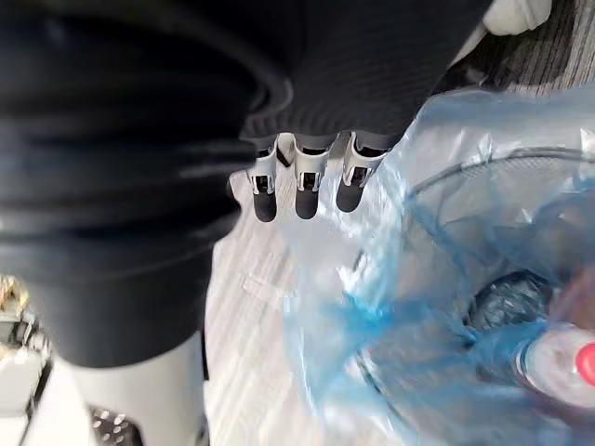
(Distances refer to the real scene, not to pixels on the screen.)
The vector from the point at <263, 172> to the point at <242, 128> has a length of 83 millimeters.
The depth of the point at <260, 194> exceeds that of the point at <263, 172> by 29 millimeters.
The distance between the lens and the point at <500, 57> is 451 millimeters.
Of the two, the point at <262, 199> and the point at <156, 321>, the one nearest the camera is the point at <156, 321>.
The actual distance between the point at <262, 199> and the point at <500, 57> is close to 526 millimeters.
